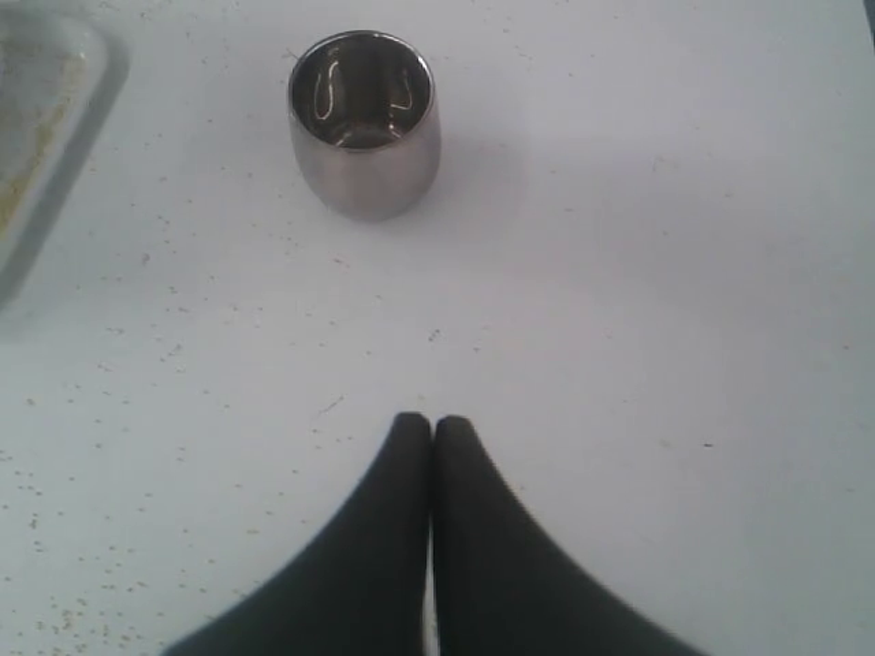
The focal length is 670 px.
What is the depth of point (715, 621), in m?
0.292
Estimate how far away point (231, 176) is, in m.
0.381
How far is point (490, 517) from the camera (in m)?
0.084
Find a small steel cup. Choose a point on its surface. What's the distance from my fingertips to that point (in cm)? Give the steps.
Where the fingertips would meet: pixel (433, 480), depth: about 12.0 cm
Small steel cup: pixel (362, 103), depth: about 35.2 cm
Forward = object depth - fingertip depth = 35.2 - 12.0 = 23.2 cm
Right of the fingertips: about -3.8 cm
Down from the fingertips: about -13.5 cm
Distance = sqrt(forward^2 + right^2 + down^2) = sqrt(23.2^2 + (-3.8)^2 + (-13.5)^2) = 27.1 cm
